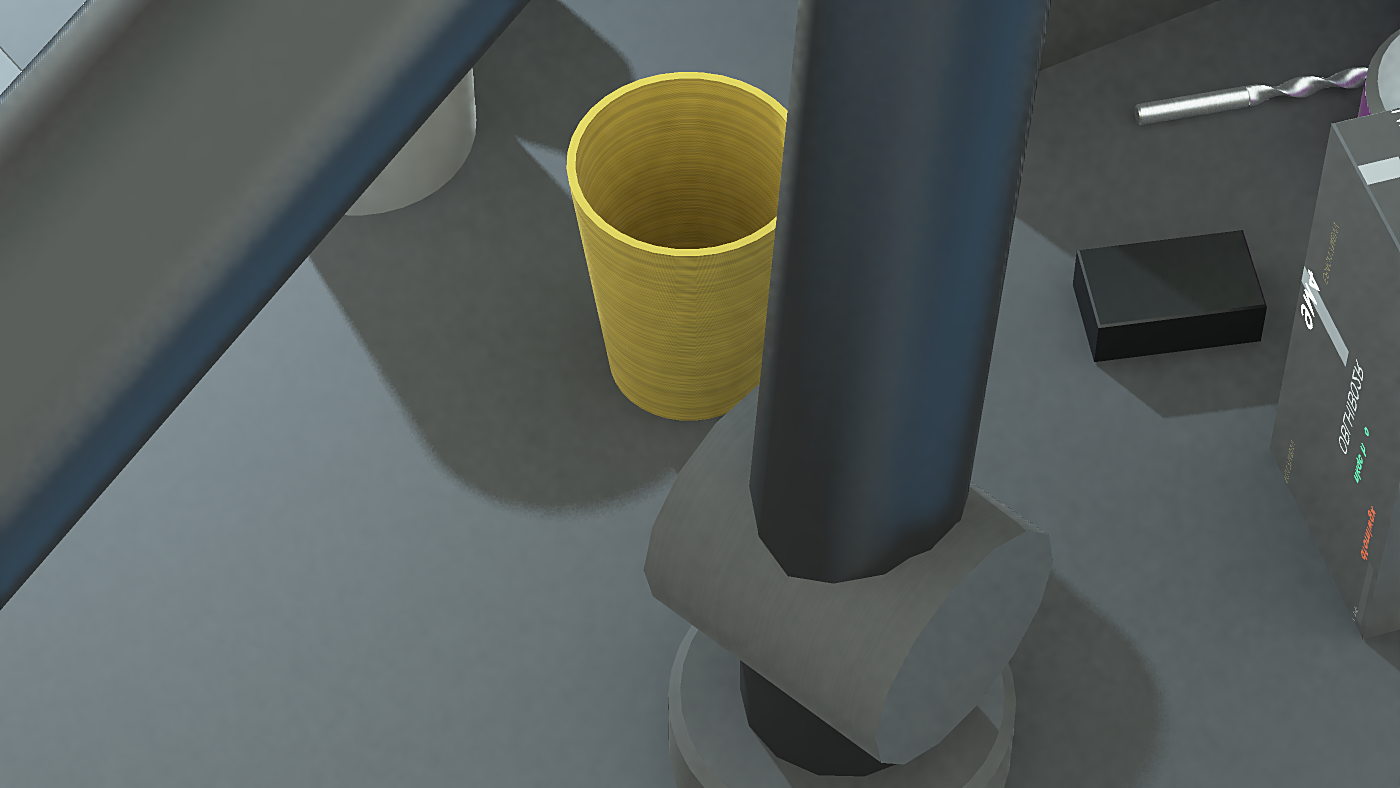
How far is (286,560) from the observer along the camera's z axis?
4.488ft

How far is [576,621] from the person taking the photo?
1.352 metres

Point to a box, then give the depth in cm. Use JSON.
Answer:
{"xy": [1169, 296], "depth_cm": 141.2}

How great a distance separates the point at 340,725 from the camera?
4.353 feet

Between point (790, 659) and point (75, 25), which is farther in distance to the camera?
point (790, 659)

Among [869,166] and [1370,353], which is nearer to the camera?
[869,166]

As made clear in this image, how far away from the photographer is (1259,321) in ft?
4.645

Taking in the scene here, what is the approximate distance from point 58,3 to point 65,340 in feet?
2.628

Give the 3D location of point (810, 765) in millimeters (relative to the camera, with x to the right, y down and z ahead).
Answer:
(36, 120, 1271)

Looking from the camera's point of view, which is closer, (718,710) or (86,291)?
(86,291)

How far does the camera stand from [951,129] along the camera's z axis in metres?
1.045

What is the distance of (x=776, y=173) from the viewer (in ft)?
4.488

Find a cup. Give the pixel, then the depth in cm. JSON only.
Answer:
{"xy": [680, 195], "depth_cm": 140.0}

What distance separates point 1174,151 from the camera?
1.482 meters

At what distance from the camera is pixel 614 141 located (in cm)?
136.7

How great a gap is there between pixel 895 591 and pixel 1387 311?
0.192 metres

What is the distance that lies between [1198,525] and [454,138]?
12.28 inches

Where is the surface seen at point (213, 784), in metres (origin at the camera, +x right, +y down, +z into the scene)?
(-0.162, 0.130, 1.313)

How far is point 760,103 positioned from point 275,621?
244mm
